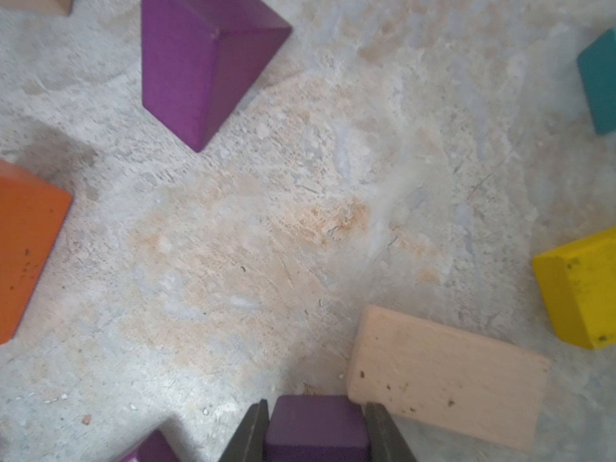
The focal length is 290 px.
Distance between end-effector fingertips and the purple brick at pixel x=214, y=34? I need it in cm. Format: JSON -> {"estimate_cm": 11.1}
